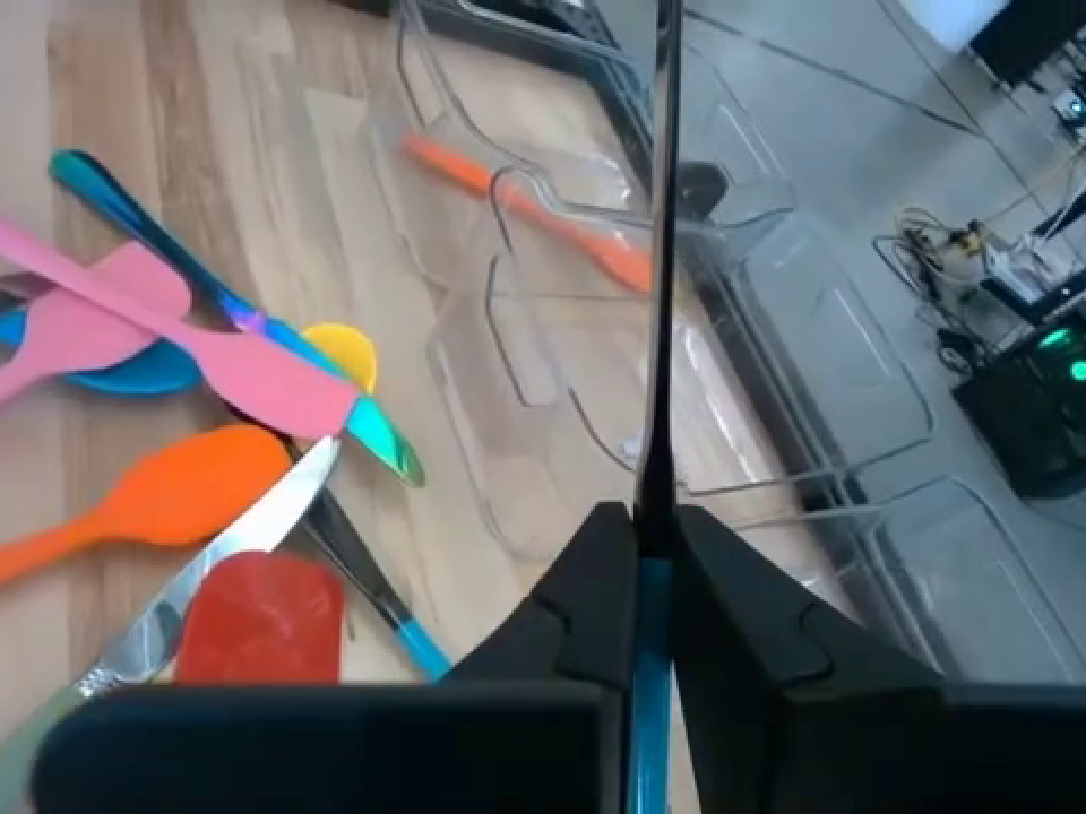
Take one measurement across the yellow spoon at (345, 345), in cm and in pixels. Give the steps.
Real span ≈ 3.6 cm
Endpoints: (320, 324), (376, 373)
Apparent span = sqrt((376 - 320)^2 + (373 - 324)^2) = 74 px
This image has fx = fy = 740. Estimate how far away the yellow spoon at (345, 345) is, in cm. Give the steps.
Distance = focal length * real span / apparent span = 740 * 3.6 / 74 = 36.0 cm
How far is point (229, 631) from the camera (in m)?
0.26
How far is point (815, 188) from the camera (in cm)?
309.5
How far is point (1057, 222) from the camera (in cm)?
392.3
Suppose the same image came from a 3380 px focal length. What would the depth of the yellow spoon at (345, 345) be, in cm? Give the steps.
Distance = focal length * real span / apparent span = 3380 * 3.6 / 74 = 164.4 cm
